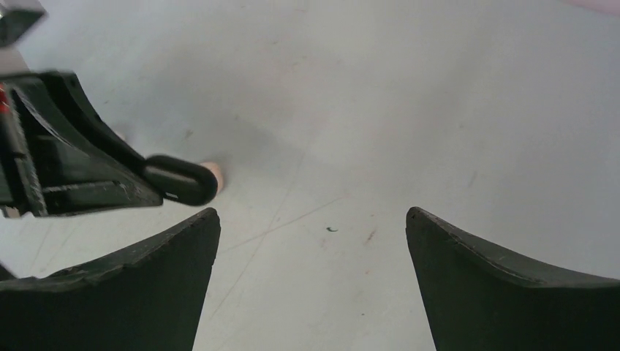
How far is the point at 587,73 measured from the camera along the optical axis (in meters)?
0.408

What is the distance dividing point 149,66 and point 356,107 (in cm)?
32.8

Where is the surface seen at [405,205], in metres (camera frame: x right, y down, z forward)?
(0.110, 0.035, 0.373)

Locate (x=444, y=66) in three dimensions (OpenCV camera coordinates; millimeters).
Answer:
(183, -151, 433)

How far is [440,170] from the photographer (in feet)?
1.257

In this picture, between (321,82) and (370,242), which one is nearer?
(370,242)

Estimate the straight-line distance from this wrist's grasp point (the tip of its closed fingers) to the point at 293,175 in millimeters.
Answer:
253

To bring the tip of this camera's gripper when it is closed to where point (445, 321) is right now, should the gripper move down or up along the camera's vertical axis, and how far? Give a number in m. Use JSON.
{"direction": "down", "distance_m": 0.031}

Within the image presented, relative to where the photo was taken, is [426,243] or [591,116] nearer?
[426,243]

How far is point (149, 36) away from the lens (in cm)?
51.0

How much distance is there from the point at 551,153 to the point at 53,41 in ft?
2.529

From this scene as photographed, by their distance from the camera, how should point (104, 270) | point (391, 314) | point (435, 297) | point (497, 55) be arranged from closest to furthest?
point (104, 270)
point (435, 297)
point (391, 314)
point (497, 55)

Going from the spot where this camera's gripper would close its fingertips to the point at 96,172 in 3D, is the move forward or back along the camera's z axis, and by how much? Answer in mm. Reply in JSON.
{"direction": "forward", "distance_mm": 89}

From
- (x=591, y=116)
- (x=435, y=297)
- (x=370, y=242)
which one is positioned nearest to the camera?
(x=435, y=297)

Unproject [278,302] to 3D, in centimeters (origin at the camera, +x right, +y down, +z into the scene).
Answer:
(-3.8, 14.1, 35.1)

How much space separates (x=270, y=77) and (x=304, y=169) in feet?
0.505

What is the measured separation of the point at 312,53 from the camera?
464 millimetres

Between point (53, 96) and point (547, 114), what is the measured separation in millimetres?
521

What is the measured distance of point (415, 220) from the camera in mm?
136

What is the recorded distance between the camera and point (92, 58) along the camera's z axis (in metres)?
0.506

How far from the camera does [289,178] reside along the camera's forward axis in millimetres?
400

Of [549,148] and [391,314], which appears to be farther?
[549,148]

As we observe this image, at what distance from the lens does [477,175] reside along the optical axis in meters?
0.377

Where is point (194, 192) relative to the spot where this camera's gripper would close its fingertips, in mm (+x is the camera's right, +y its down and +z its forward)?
(-96, -4, 110)

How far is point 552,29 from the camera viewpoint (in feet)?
1.432

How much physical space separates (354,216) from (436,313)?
262 mm

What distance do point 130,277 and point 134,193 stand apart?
0.199 m
